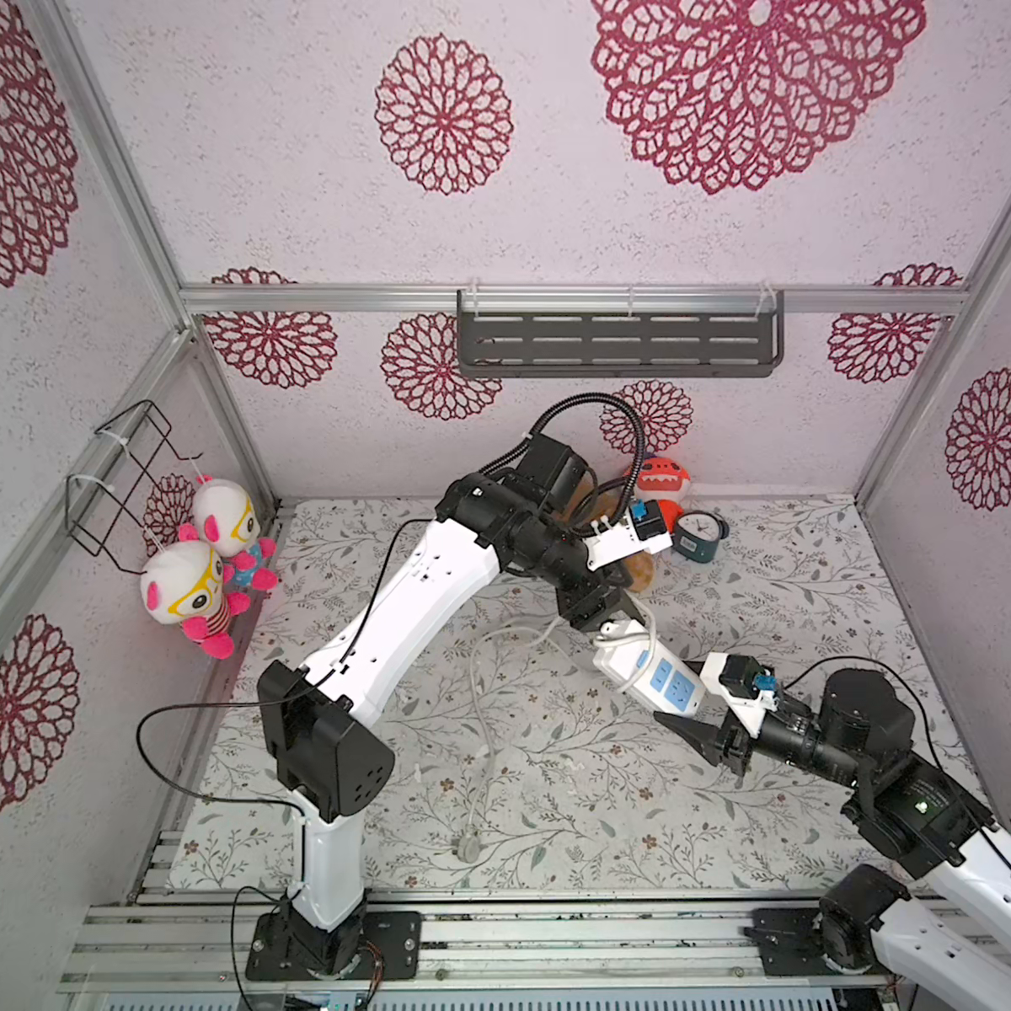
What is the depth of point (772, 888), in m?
0.802
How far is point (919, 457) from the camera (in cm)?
112.9
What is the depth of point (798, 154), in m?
0.820
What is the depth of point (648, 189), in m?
0.847
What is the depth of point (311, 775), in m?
0.509
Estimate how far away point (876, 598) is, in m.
1.088
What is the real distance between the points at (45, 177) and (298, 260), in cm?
29.2
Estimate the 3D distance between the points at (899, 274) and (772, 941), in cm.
94.0
